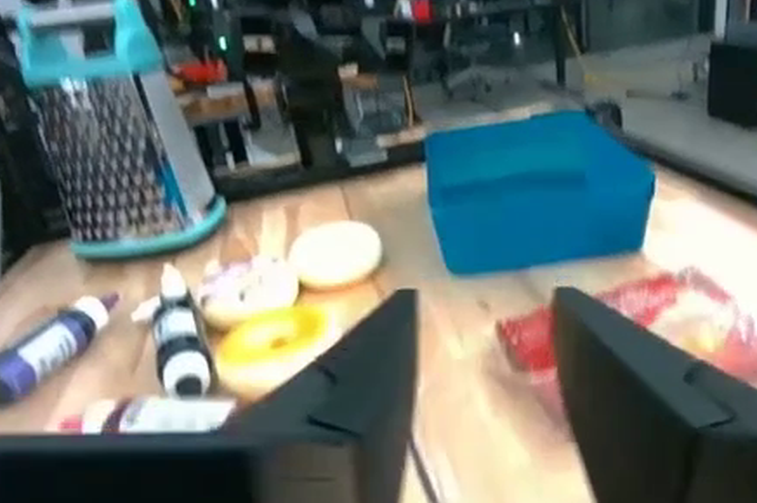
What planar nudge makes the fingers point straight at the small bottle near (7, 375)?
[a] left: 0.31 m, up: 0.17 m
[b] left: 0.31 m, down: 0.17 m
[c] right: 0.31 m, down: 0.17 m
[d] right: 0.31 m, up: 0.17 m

[b]

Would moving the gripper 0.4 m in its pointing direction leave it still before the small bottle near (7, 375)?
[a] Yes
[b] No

[b]

